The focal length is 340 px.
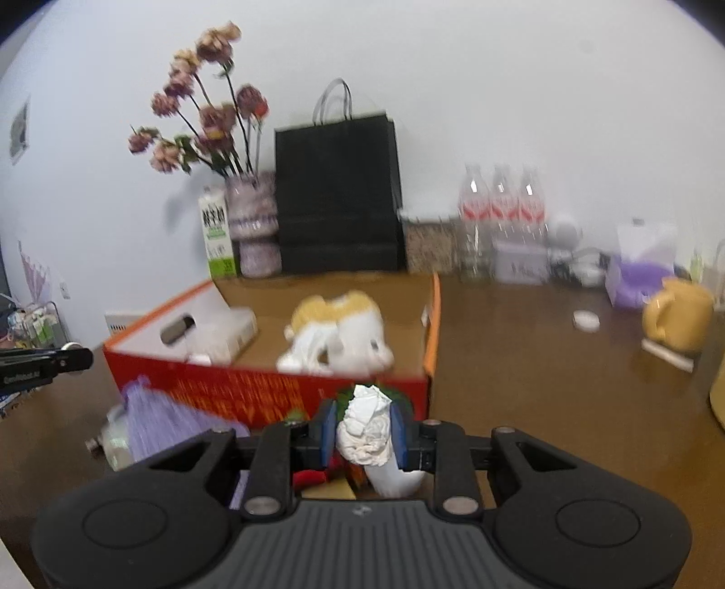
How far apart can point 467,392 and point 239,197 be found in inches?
24.69

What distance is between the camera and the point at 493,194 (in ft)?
2.06

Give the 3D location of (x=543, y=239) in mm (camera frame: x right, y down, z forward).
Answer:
(374, -184, 618)

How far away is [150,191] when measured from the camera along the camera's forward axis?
0.85 meters

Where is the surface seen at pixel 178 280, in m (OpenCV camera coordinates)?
(-0.598, -0.151, 0.963)

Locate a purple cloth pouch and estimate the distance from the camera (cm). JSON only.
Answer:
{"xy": [159, 419], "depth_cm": 20.1}

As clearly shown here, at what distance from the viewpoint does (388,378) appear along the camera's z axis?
213 millimetres

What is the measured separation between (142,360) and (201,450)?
0.24 meters

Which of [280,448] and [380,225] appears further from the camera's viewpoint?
[380,225]

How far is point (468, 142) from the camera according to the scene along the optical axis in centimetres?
62.2

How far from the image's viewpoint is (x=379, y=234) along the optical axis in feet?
2.11

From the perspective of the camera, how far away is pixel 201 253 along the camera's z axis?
899 millimetres

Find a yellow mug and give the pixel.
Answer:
[680, 317]

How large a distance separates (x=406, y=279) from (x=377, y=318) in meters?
0.09

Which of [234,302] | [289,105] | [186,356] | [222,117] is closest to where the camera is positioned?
[186,356]

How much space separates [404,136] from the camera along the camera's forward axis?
65.0cm

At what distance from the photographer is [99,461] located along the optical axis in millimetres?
225

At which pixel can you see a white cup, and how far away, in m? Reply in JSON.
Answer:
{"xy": [394, 480], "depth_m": 0.200}

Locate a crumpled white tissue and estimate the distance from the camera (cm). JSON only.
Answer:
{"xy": [365, 435], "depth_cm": 12.1}

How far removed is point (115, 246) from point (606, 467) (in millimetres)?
1425

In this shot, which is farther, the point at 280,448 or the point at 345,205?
the point at 345,205
